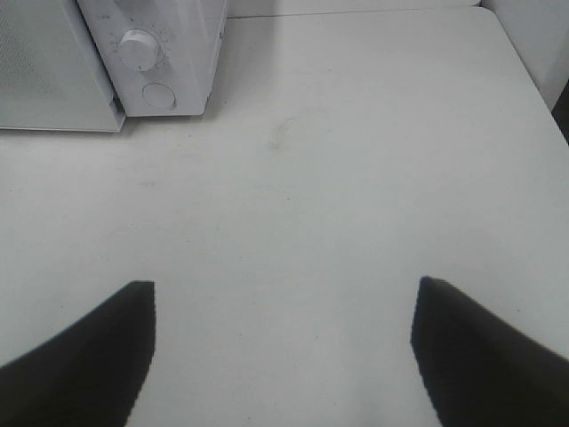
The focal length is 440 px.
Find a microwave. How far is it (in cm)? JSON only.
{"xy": [87, 64], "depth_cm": 46.6}
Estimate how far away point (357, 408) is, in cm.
32.9
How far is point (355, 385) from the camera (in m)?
0.34
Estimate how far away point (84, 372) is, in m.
0.08
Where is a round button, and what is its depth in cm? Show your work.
Pixel: (139, 48)
Edge pixels: (130, 68), (148, 33)
Size in the image = √((148 - 130)² + (68 - 33)²) = 39 px
True size ≈ 4.0 cm
Distance = focal length · true size / size in the image = 440 · 4.0 / 39 = 45.1 cm
